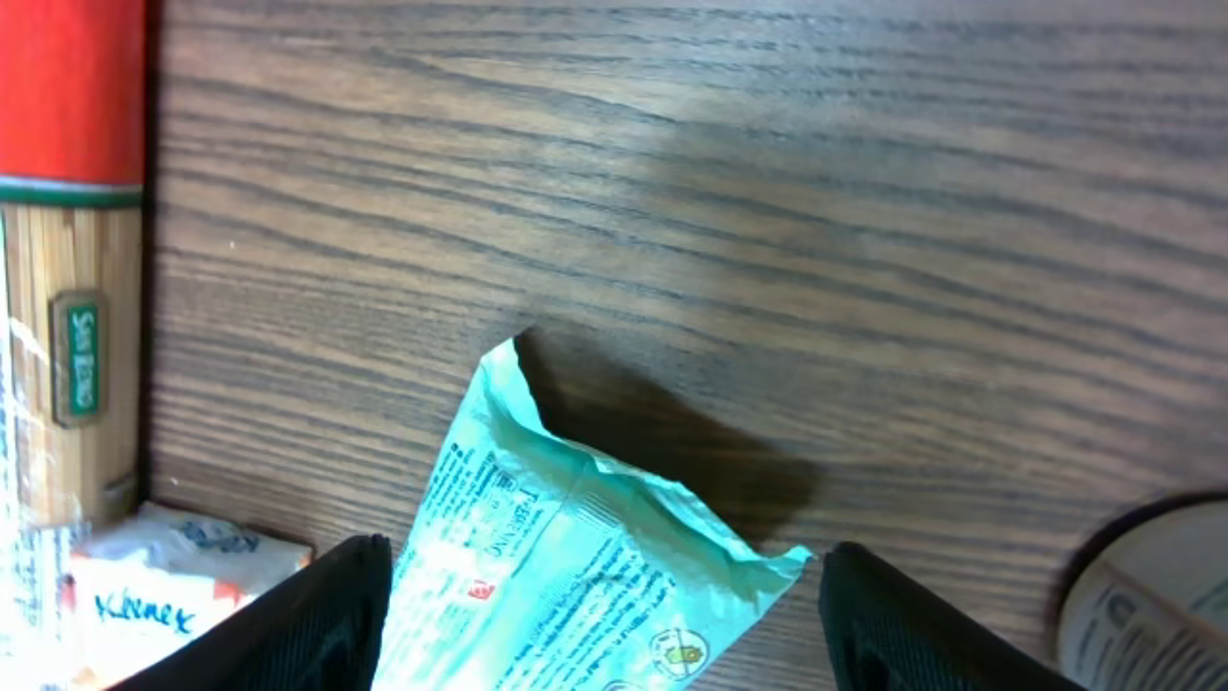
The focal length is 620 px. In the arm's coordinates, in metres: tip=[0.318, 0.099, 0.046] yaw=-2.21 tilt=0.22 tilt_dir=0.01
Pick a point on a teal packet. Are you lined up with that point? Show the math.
Teal packet: at (582, 584)
Where the gripper would land: (633, 464)
Gap right in the image ≈ -0.009 m
Gap up in the image ≈ -0.024 m
Image right, in the arm's axes = (cos(yaw), sin(yaw)) = (cos(-2.21), sin(-2.21)) = (-0.597, -0.803)
Image up, in the arm's axes = (-sin(yaw), cos(yaw)) = (0.803, -0.597)
Move = gap right × image right + gap up × image up = -0.009 × (-0.597, -0.803) + (-0.024) × (0.803, -0.597) = (-0.014, 0.022) m
Target = tip + move = (0.318, 0.099) + (-0.014, 0.022) = (0.304, 0.121) m
Distance to move = √((-0.014)² + 0.022²) = 0.026 m
Lined up (within 0.02 m)? 0.026 ≥ 0.02, so no
